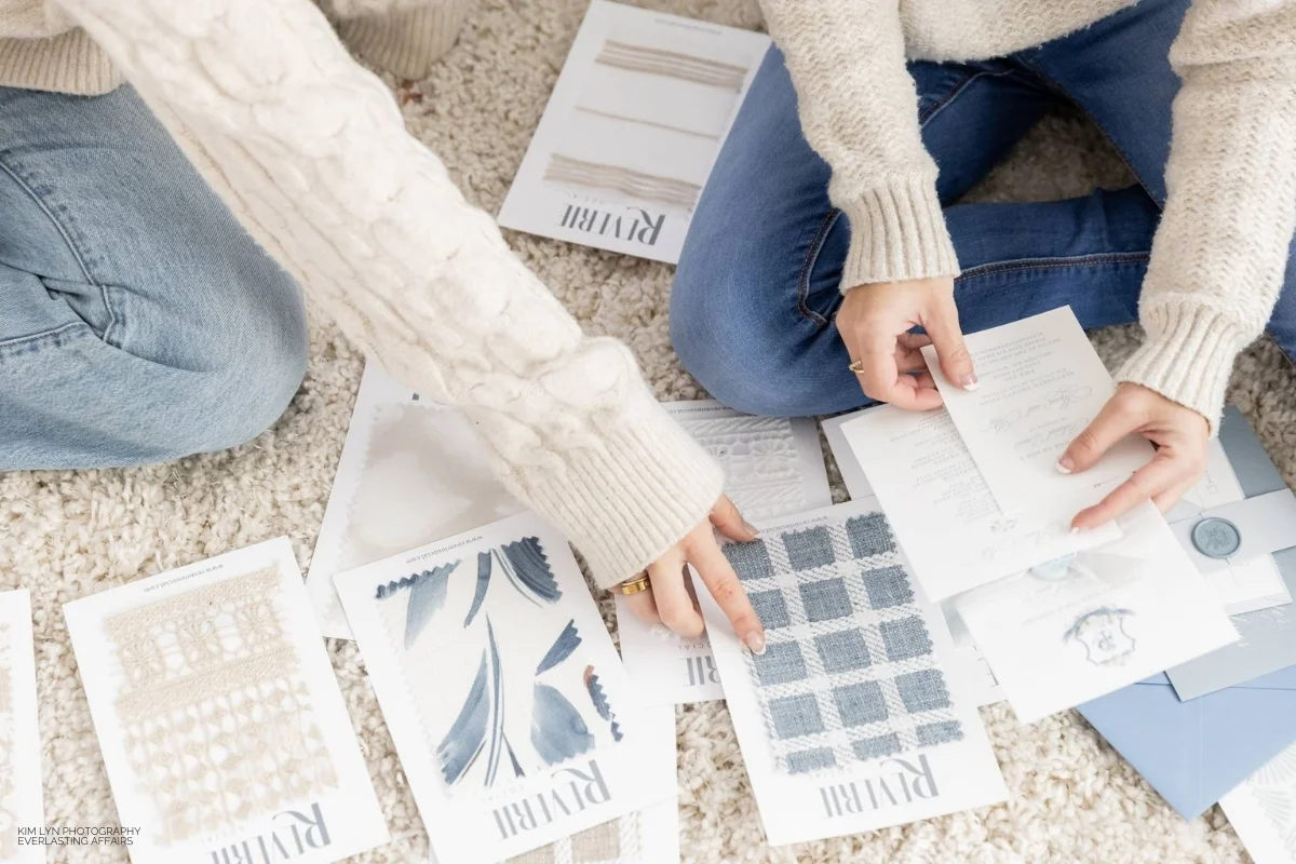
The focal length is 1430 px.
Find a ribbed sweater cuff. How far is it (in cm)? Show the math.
Position in the image: (631, 493)
Endpoints: (569, 537), (699, 446)
Apparent span = √((699 - 569)² + (537 - 446)²) = 159 px
Physical span ≈ 8.9 cm
Depth = focal length · physical span / apparent span = 1430 · 8.9 / 159 = 80.0 cm
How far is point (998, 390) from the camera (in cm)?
81.8
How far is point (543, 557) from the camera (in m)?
0.93
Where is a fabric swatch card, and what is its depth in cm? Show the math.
Position in the image: (847, 684)
Endpoints: (786, 518), (895, 824)
Apparent span = √((895 - 786)² + (824 - 518)²) = 325 px
Physical span ≈ 20.3 cm
Depth = focal length · physical span / apparent span = 1430 · 20.3 / 325 = 89.3 cm
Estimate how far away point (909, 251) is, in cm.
79.6
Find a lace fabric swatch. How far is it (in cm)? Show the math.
Position in the image: (215, 707)
Endpoints: (192, 591), (241, 822)
Apparent span = √((241 - 192)² + (822 - 591)²) = 236 px
Physical span ≈ 14.9 cm
Depth = focal length · physical span / apparent span = 1430 · 14.9 / 236 = 90.3 cm
